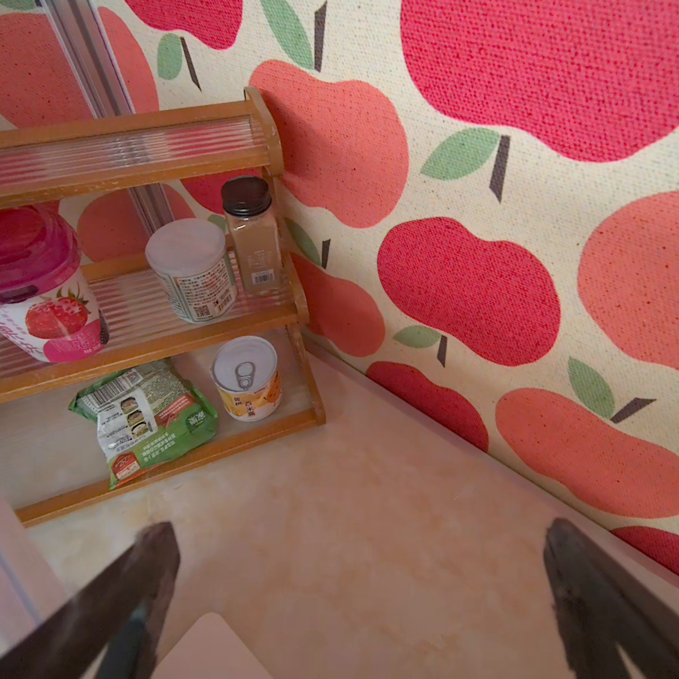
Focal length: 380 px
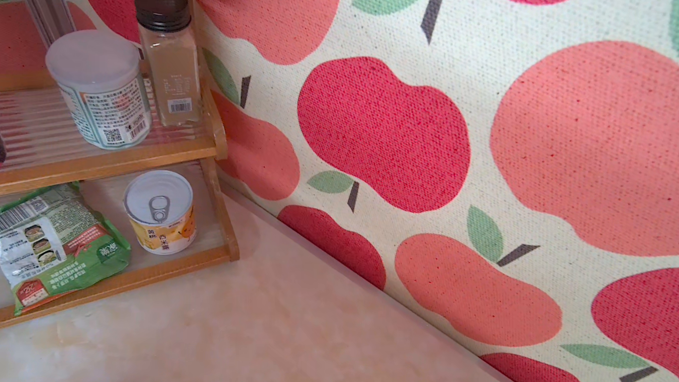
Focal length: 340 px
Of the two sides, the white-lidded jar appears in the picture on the left.
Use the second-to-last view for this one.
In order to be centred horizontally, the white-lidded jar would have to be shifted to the right.
